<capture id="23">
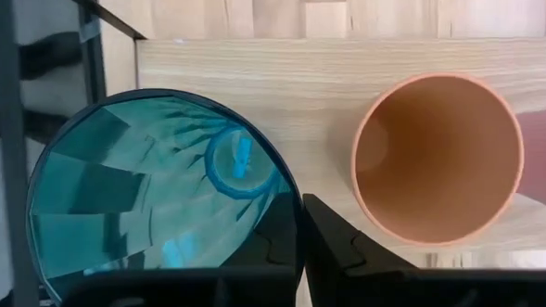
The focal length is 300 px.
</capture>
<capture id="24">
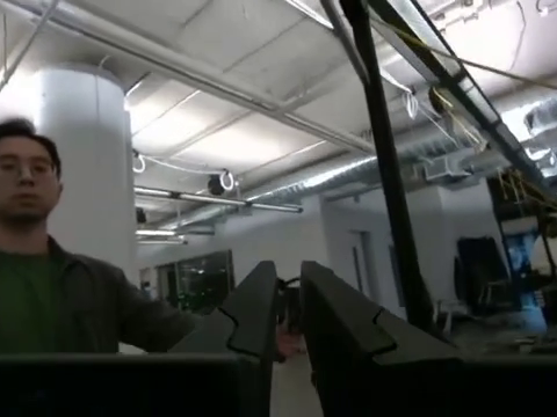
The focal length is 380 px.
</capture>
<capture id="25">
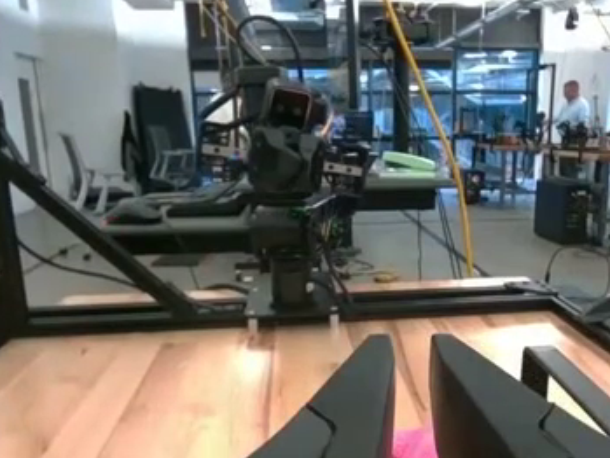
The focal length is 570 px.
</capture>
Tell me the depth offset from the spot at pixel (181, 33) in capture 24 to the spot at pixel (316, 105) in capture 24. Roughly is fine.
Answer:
Around 41 in.
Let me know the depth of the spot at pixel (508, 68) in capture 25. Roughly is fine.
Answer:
Around 220 in.
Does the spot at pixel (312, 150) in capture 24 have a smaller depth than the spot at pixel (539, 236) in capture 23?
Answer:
No.
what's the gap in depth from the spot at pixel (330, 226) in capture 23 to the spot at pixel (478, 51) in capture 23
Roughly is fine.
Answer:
Around 7 in.
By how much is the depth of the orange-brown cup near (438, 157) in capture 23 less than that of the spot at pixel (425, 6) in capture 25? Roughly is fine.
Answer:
212 in.
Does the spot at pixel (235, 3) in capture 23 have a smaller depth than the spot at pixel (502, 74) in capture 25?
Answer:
Yes.
